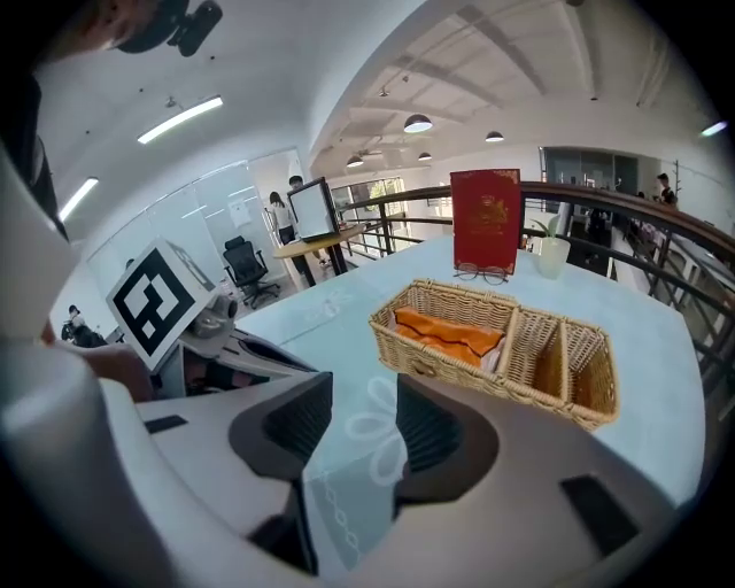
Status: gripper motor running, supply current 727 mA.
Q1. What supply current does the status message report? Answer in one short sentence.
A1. The reported supply current is 727 mA.

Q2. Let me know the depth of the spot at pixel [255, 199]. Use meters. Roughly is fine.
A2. ~2.7 m

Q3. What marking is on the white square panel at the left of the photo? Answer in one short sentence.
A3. It has a black-and-white square marker pattern, like a fiducial tag.

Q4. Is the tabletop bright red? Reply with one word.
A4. No

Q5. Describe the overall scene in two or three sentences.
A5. A gripper with dark jaws reaches over a table with a pale blue cover, which holds a divided woven basket, a red upright booklet, a pair of glasses and a small plant in a pale pot. Behind the table is a railing overlooking a bright indoor space with hanging lamps. A few people, an office chair and a small round-edged table are also in the background.

